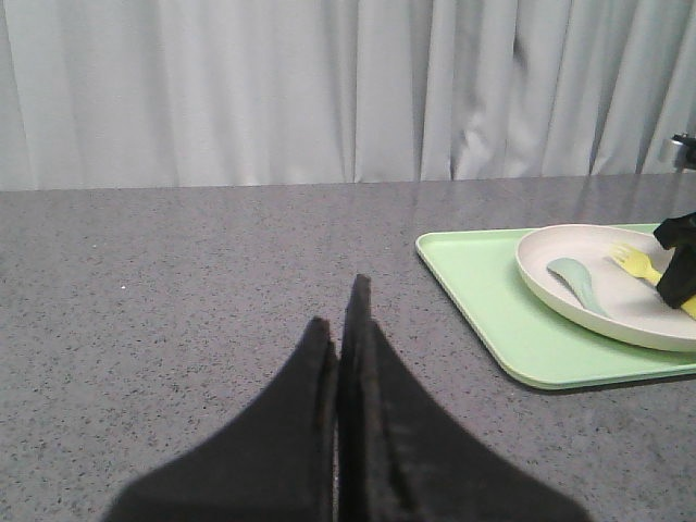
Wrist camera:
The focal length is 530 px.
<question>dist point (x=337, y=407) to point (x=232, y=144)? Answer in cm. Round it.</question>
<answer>70 centimeters</answer>
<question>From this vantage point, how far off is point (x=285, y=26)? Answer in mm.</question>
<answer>715 millimeters</answer>
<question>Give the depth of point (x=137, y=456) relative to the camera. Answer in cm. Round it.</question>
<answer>33 centimeters</answer>
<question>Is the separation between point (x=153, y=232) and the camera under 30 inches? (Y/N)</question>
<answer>Y</answer>
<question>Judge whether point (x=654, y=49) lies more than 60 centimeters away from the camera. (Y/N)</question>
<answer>Y</answer>
